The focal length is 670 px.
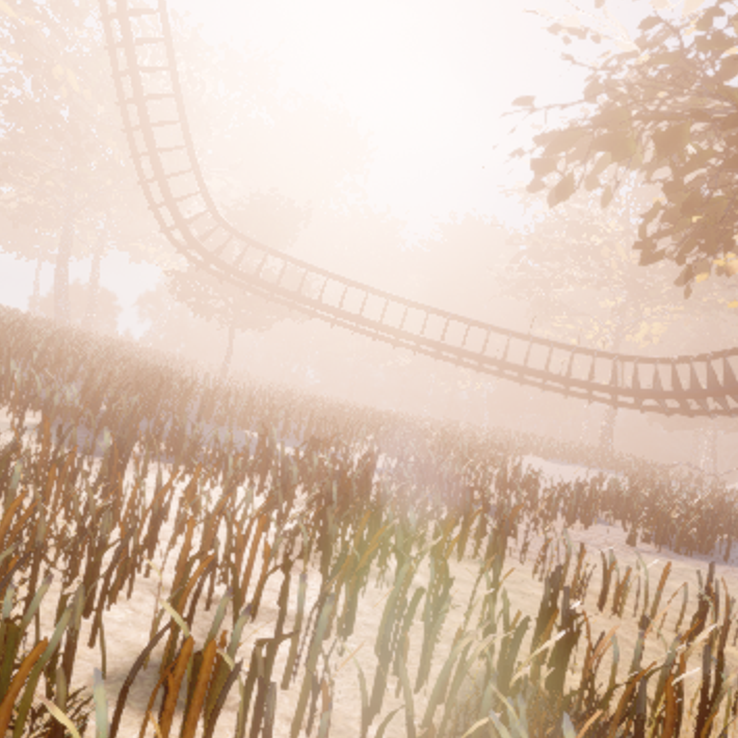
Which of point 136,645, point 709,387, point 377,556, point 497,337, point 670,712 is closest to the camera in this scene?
point 670,712

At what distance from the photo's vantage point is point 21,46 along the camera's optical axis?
40243 mm

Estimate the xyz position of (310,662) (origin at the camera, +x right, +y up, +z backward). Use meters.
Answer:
(-0.44, -2.31, -5.23)

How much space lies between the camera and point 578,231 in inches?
1558

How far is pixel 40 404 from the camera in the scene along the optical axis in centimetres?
1641

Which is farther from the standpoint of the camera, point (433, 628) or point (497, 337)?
point (497, 337)

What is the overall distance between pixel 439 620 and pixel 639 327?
47.7 meters

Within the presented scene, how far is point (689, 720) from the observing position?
632 cm

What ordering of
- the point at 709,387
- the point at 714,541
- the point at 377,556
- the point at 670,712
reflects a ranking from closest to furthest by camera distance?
1. the point at 670,712
2. the point at 377,556
3. the point at 714,541
4. the point at 709,387

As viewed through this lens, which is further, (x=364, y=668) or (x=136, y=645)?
(x=364, y=668)

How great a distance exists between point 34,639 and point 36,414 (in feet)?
33.8

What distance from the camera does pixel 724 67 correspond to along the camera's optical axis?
1081 cm

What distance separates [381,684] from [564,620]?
2136 mm

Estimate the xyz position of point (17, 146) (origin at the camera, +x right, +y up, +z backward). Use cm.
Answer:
(-2172, 1383, -4321)

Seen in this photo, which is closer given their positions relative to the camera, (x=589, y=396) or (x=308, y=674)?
(x=308, y=674)

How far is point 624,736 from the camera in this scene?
19.0 feet

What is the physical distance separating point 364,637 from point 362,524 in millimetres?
1835

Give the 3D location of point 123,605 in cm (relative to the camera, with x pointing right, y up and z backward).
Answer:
(-251, -246, -701)

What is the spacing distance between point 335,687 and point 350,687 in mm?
145

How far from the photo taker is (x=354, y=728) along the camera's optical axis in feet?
18.1

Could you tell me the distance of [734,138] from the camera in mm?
10275

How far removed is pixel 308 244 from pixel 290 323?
26.7 ft

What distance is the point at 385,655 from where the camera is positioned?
18.4 ft
